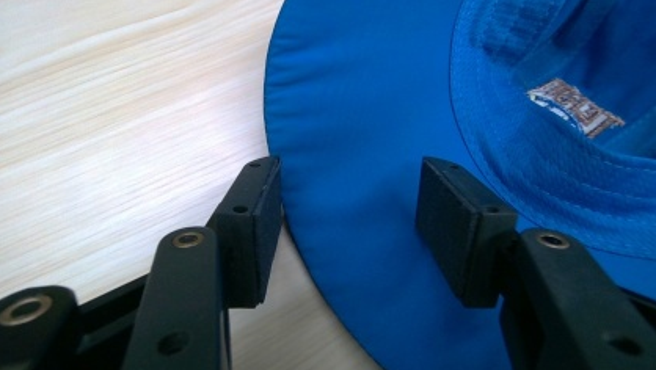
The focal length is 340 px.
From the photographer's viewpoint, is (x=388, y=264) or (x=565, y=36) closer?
(x=388, y=264)

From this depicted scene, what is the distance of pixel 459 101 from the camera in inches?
4.82

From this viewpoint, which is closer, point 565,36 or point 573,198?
point 573,198

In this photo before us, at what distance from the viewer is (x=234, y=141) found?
122mm

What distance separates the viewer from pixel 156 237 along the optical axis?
0.353ft

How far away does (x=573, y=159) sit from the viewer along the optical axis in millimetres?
111

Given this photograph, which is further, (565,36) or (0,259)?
(565,36)

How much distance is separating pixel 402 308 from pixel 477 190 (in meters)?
0.039

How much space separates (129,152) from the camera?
0.117 metres

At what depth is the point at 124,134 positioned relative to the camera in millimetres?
120

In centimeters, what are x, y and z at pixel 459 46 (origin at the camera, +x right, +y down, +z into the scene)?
(5.1, -5.4, 13.2)

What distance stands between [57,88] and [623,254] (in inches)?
7.95

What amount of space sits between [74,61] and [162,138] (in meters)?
0.049

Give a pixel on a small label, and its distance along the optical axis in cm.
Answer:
(579, 107), 12.6 cm

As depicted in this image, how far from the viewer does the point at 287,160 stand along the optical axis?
0.350 ft

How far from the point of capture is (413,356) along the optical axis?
91mm

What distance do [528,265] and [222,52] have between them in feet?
0.416

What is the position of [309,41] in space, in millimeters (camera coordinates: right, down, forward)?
(-6, -50, 119)
